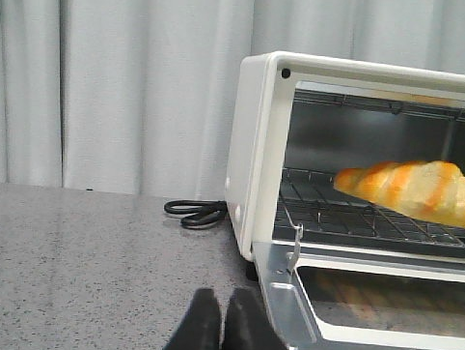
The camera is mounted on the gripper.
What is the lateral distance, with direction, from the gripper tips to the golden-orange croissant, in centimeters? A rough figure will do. 18 cm right.
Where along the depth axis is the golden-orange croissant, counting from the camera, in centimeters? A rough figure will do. 40 cm.
